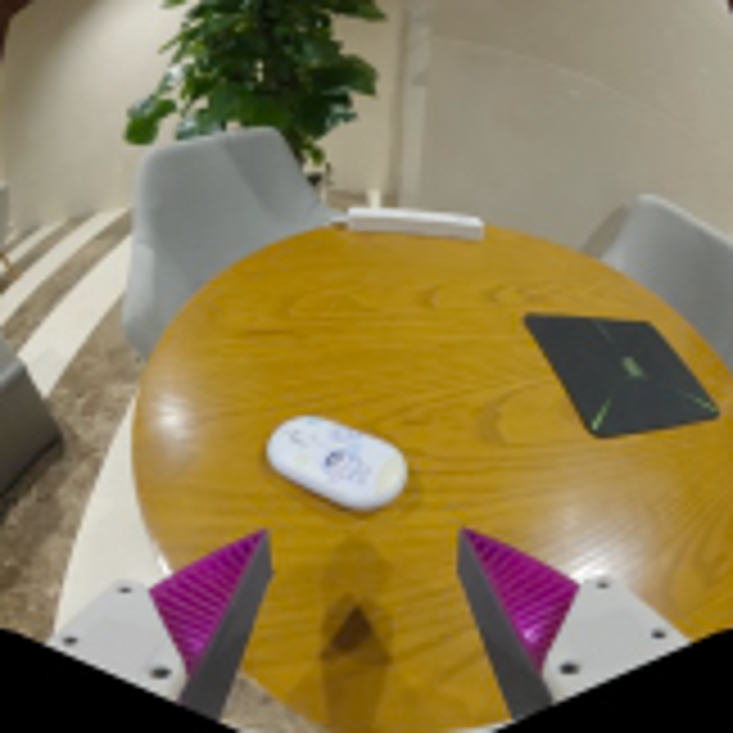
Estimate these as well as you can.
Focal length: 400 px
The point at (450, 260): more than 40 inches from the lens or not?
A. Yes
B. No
B
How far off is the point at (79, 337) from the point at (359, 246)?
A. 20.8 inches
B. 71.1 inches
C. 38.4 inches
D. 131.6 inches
B
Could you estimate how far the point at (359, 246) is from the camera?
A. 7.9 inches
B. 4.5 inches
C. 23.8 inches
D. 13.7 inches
C
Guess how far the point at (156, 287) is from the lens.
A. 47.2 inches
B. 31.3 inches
B
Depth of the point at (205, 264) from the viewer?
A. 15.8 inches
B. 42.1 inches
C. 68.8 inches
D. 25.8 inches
B
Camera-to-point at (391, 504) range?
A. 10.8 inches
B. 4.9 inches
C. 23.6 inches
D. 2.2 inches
A
